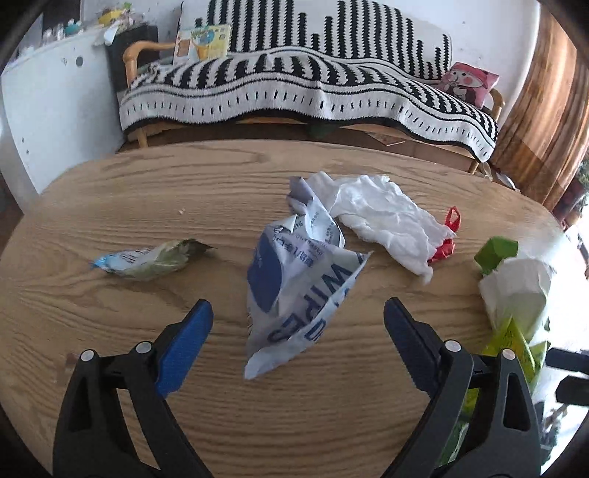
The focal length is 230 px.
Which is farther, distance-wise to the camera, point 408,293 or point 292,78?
point 292,78

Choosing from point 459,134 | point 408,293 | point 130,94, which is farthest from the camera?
point 459,134

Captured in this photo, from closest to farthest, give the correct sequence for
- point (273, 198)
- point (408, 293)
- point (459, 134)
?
point (408, 293) → point (273, 198) → point (459, 134)

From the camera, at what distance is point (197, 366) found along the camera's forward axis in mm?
108

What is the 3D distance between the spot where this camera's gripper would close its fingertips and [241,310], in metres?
0.04

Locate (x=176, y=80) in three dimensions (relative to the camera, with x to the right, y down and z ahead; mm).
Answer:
(-400, -532, 544)

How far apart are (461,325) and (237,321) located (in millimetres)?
167

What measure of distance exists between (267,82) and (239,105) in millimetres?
121

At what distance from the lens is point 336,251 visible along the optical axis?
103mm

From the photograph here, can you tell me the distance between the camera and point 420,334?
75 millimetres

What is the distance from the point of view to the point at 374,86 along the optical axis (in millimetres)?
604

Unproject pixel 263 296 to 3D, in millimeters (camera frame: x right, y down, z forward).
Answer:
(-15, 28, 104)

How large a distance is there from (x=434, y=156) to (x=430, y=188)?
1337mm

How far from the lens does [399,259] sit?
0.15m

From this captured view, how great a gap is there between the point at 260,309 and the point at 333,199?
103 mm

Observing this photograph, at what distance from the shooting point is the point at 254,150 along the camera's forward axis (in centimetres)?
25.0

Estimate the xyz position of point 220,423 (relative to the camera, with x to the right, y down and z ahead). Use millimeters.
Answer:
(-42, 103, 89)

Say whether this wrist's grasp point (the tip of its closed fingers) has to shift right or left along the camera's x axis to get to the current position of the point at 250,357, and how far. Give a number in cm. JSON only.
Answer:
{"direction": "left", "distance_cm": 2.1}

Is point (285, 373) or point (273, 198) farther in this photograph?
point (273, 198)

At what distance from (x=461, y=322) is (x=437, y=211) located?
12.8cm

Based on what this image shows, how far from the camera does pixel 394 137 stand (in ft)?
4.36

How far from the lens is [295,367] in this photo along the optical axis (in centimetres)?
11.5

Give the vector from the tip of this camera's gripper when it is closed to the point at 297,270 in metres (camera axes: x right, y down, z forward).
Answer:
(0.001, -0.021, -0.030)

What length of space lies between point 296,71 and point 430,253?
0.70 meters

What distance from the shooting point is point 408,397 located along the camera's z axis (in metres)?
0.10

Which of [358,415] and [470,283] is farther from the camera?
[470,283]

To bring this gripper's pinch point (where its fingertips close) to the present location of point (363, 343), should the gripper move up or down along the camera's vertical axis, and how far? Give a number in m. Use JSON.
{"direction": "down", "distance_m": 0.031}
